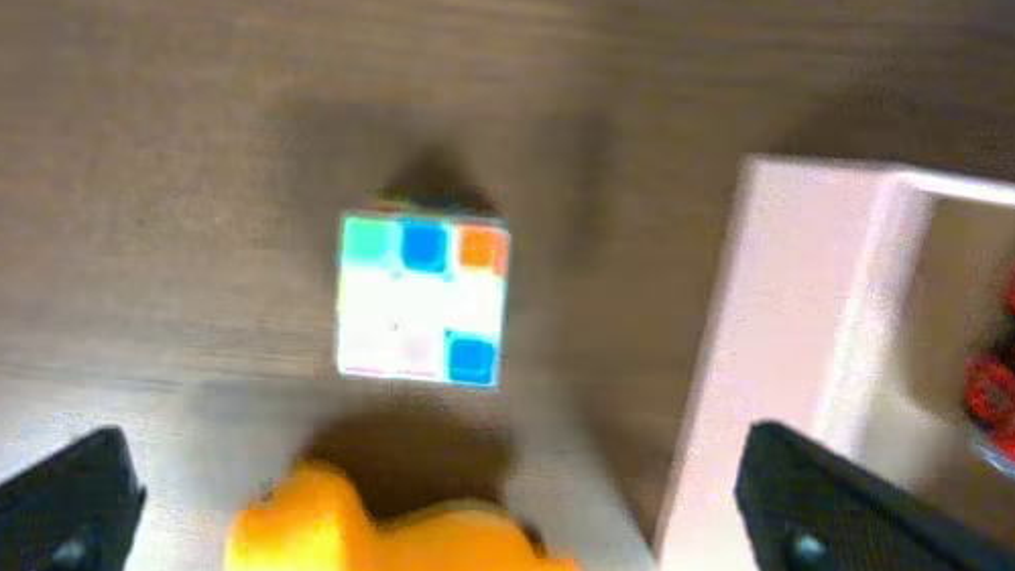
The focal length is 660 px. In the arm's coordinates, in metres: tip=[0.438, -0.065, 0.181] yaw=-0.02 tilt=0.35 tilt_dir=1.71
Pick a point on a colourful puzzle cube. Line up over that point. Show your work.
Colourful puzzle cube: at (424, 259)
Where the gripper would land: (466, 287)
Gap right in the picture ≈ -0.014 m
Gap up in the picture ≈ 0.010 m
Picture right, in the arm's axes = (cos(yaw), sin(yaw)) = (cos(-0.02), sin(-0.02)) = (1.000, -0.020)
Picture up, in the arm's axes = (-sin(yaw), cos(yaw)) = (0.020, 1.000)
Move = gap right × picture right + gap up × picture up = -0.014 × (1.000, -0.020) + 0.010 × (0.020, 1.000) = (-0.014, 0.010) m
Goal = tip + move = (0.438, -0.065) + (-0.014, 0.010) = (0.424, -0.055) m
Length of the move = √((-0.014)² + 0.010²) = 0.017 m
Lined up before moving (within 0.02 m)? 0.017 < 0.02, so yes
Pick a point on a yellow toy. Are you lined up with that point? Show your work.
Yellow toy: at (306, 543)
Where the gripper would land: (466, 287)
Gap right in the picture ≈ -0.059 m
Gap up in the picture ≈ -0.101 m
Picture right, in the arm's axes = (cos(yaw), sin(yaw)) = (cos(-0.02), sin(-0.02)) = (1.000, -0.020)
Picture up, in the arm's axes = (-sin(yaw), cos(yaw)) = (0.020, 1.000)
Move = gap right × picture right + gap up × picture up = -0.059 × (1.000, -0.020) + (-0.101) × (0.020, 1.000) = (-0.061, -0.100) m
Goal = tip + move = (0.438, -0.065) + (-0.061, -0.100) = (0.377, -0.165) m
Length of the move = √((-0.061)² + (-0.100)²) = 0.117 m
Lined up (within 0.02 m)? 0.117 ≥ 0.02, so no
